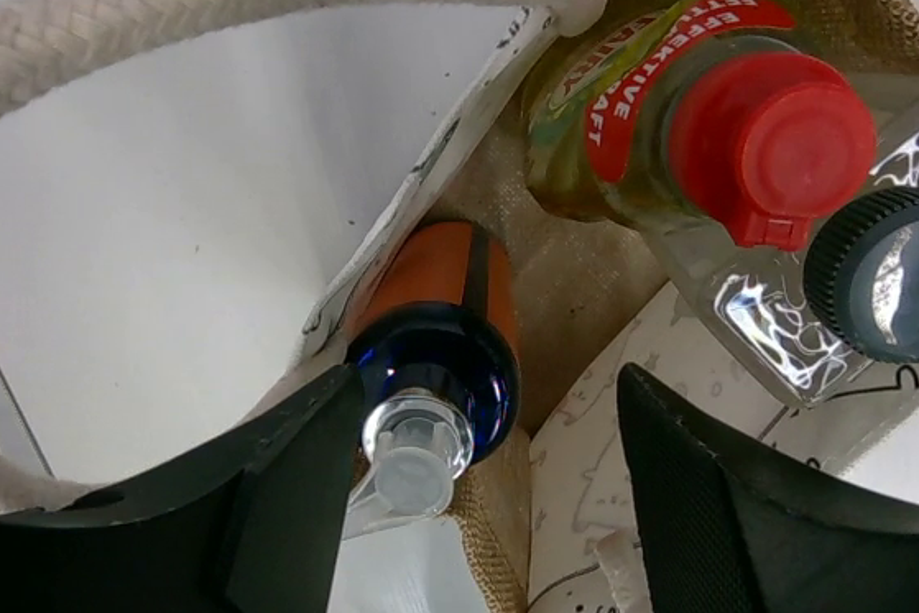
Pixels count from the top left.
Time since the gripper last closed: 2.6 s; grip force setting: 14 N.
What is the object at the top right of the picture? A Fairy bottle with a red cap
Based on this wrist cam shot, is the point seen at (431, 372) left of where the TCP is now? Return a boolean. True
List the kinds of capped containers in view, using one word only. Bottles
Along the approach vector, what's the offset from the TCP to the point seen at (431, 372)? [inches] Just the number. 0.7
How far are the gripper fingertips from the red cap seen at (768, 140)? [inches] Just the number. 3.2
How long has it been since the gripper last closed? It has been 2.6 s since the gripper last closed.
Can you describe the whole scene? Two black gripper fingers reach down toward a dark blue bottle with an orange label and a clear cap. A Fairy bottle with a red cap and a clear container with a black cap are at the right. Around them are woven tan fabric, a pale rope and white surfaces.
